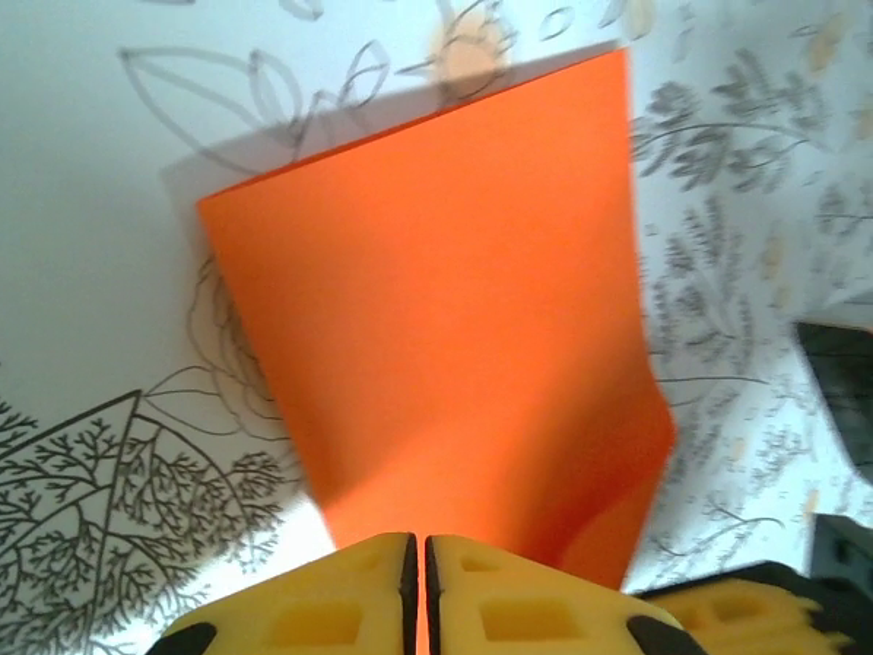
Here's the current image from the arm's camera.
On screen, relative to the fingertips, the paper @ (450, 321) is higher.
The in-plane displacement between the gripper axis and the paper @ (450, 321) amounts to 0.6 centimetres right and 2.8 centimetres up.
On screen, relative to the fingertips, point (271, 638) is lower.
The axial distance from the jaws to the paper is 3.4 centimetres.
